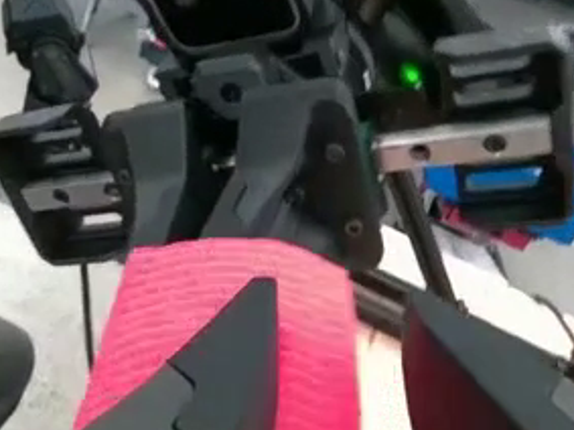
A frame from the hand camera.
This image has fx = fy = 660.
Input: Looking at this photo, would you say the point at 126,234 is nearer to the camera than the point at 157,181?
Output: No.
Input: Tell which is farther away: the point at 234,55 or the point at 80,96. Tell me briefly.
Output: The point at 80,96 sits farther back.
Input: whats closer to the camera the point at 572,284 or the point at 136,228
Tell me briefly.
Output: The point at 136,228, I think.
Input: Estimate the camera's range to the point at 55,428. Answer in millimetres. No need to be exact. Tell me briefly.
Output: 1347 millimeters or so.
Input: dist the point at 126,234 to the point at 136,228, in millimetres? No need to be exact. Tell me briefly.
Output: approx 78 millimeters
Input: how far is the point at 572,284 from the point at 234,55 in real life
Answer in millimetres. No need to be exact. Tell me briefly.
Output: That's roughly 2621 millimeters.
